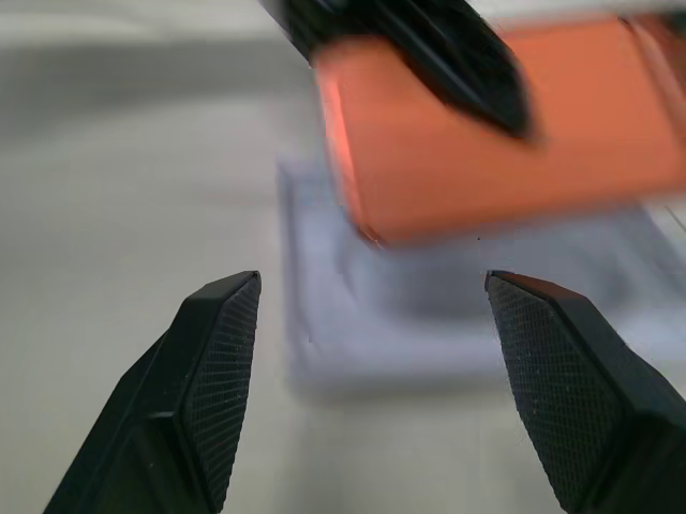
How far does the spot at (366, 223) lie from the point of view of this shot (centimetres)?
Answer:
Estimated at 12.6 cm.
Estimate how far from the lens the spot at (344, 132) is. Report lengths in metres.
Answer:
It's roughly 0.134 m from the lens.
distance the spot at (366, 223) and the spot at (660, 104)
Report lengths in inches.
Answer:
Close to 4.1 in.
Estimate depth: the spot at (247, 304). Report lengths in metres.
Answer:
Its depth is about 0.091 m.
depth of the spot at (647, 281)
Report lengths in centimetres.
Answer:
That's 20.5 cm.
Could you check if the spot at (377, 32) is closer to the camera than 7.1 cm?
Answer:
No
